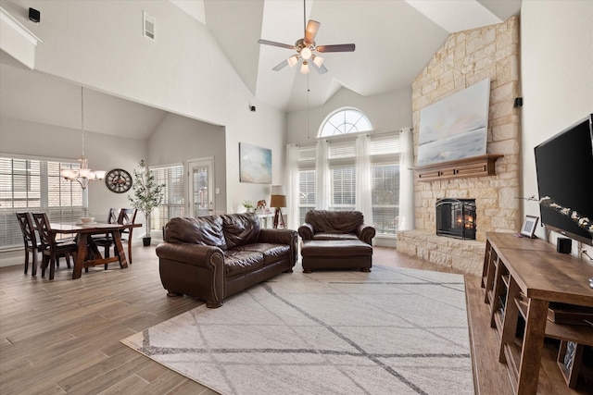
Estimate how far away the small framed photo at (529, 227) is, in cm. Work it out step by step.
Edge pixels: (532, 215), (527, 236)
True size ≈ 25.1 cm
Size in the image = sqrt((532 - 527)^2 + (236 - 215)^2) = 22 px
Focal length ≈ 280 px
Distance from the camera = focal length * true size / size in the image = 280 * 25.1 / 22 = 319.5 cm
